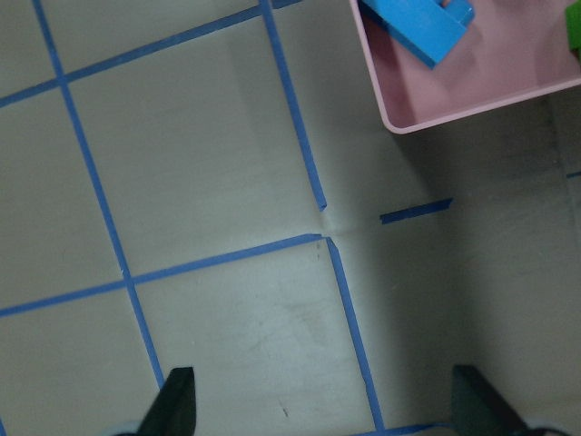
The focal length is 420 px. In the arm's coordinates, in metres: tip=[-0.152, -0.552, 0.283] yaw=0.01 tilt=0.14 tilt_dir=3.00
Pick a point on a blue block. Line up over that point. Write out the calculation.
Blue block: pixel (427, 26)
Where the gripper would land: (343, 247)
Gap right in the picture ≈ 0.078 m
Gap up in the picture ≈ 0.205 m
Picture right, in the arm's axes = (cos(yaw), sin(yaw)) = (cos(0.01), sin(0.01)) = (1.000, 0.010)
Picture up, in the arm's axes = (-sin(yaw), cos(yaw)) = (-0.010, 1.000)
Move = gap right × picture right + gap up × picture up = 0.078 × (1.000, 0.010) + 0.205 × (-0.010, 1.000) = (0.076, 0.206) m
New position = tip + move = (-0.152, -0.552) + (0.076, 0.206) = (-0.076, -0.346) m
Distance to move = √(0.076² + 0.206²) = 0.220 m
Lined up before moving (within 0.02 m)? 0.220 ≥ 0.02, so no
